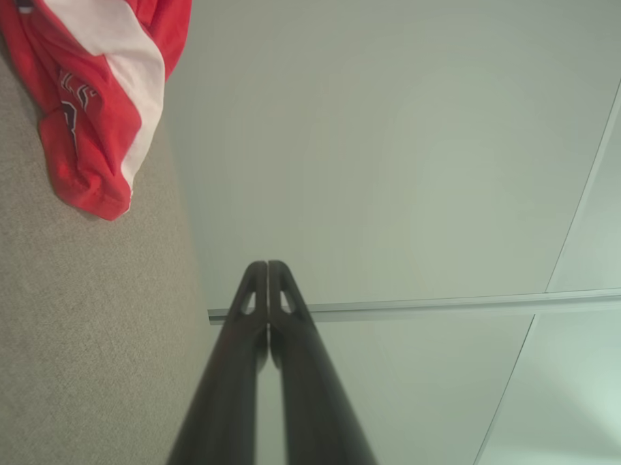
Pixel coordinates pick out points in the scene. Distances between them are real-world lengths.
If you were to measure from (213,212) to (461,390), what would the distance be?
1.000 meters

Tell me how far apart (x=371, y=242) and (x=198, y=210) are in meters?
0.442

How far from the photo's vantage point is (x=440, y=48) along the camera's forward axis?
69.1 cm

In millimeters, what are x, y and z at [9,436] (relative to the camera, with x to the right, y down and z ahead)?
(-149, 102, 141)

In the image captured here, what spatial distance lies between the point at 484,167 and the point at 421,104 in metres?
0.213

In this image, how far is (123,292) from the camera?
0.249 metres

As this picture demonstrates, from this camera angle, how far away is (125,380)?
24.6cm

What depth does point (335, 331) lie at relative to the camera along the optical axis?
101.2 cm

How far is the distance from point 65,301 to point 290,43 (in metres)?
0.638

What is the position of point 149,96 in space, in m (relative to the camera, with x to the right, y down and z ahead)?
(-0.103, -0.088, 0.208)

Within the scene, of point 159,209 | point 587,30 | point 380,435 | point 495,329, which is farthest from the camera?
point 380,435

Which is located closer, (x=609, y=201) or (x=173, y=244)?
(x=173, y=244)

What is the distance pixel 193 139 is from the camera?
722 mm

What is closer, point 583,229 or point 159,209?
point 159,209

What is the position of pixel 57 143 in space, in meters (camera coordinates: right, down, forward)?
(-0.143, -0.051, 0.175)

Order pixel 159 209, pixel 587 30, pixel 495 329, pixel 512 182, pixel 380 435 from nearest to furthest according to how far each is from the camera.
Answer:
1. pixel 159 209
2. pixel 587 30
3. pixel 512 182
4. pixel 495 329
5. pixel 380 435

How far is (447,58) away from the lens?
27.55 inches

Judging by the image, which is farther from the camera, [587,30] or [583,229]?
[583,229]

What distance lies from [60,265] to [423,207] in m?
0.784

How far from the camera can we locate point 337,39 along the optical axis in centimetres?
66.7

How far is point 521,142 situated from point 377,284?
468 mm

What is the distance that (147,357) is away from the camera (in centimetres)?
28.6

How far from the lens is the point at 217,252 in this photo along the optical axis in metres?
0.854
